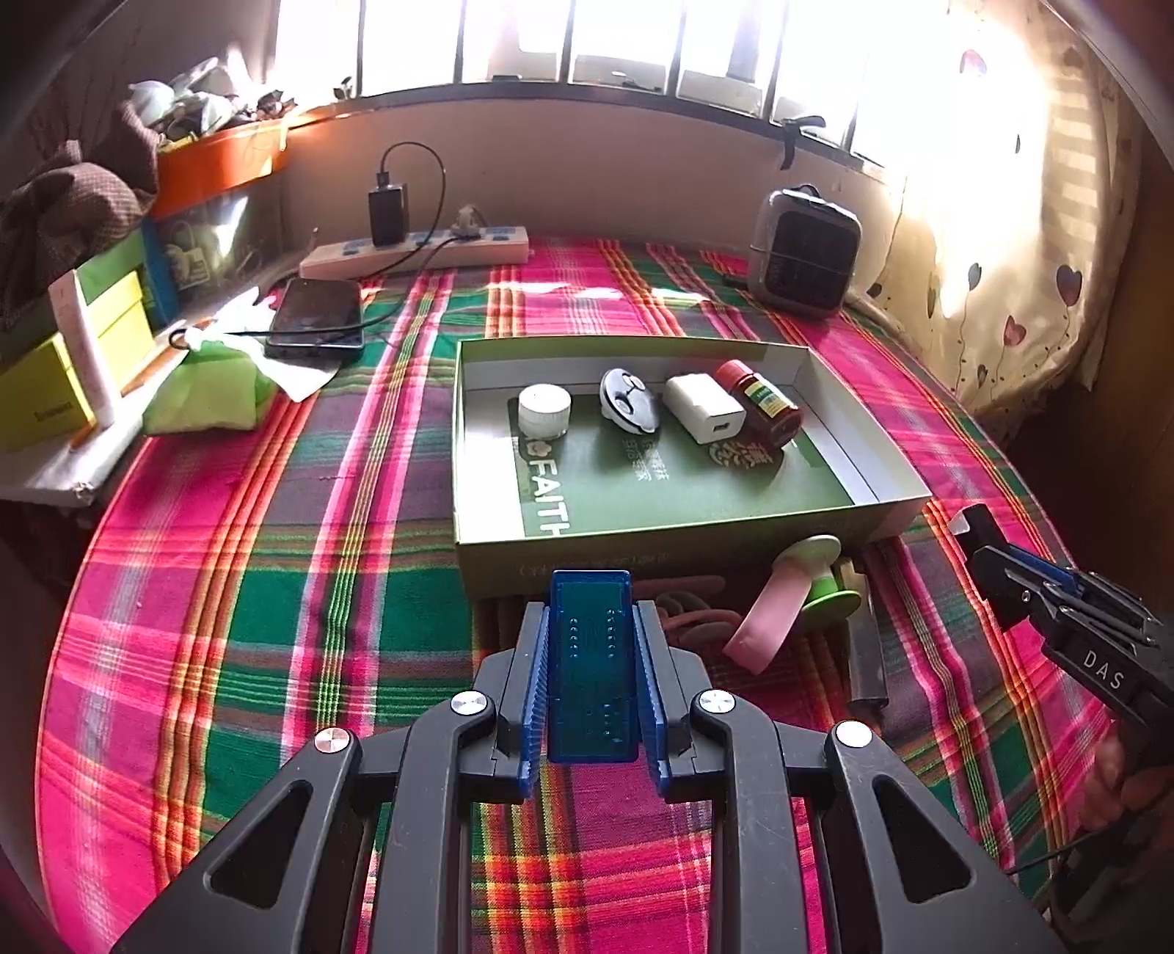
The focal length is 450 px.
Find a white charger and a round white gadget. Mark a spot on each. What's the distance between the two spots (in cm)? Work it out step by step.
White charger: at (698, 402), depth ≈ 23.9 cm
Round white gadget: at (544, 405), depth ≈ 22.6 cm
Offset across the image ≈ 8.3 cm
Depth offset = 23.9 - 22.6 = 1.3 cm
Total distance = √(offset across the image² + depth offset²) = √(8.3² + 1.3²) = 8.4 cm
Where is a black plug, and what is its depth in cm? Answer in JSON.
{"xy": [385, 200], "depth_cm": 35.9}
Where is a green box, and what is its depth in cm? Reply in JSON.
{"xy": [662, 505], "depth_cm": 21.2}
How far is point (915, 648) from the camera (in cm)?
17.0
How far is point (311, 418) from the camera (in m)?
0.23
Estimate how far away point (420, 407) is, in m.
0.25
